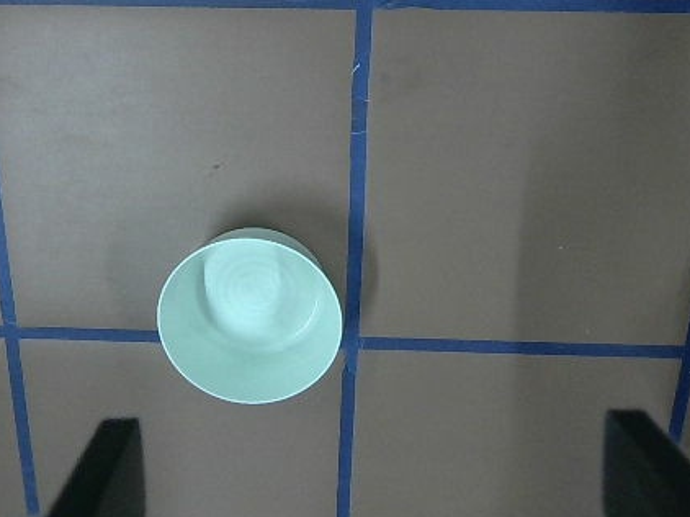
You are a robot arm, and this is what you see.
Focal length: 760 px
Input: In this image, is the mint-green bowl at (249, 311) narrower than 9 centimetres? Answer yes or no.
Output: no
